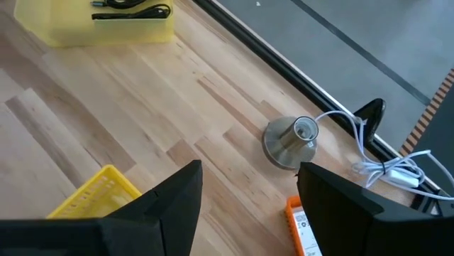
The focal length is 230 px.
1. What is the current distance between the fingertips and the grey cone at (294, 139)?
about 27.7 cm
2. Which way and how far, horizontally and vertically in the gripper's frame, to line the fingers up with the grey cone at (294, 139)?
right 9.2 cm; down 8.9 cm
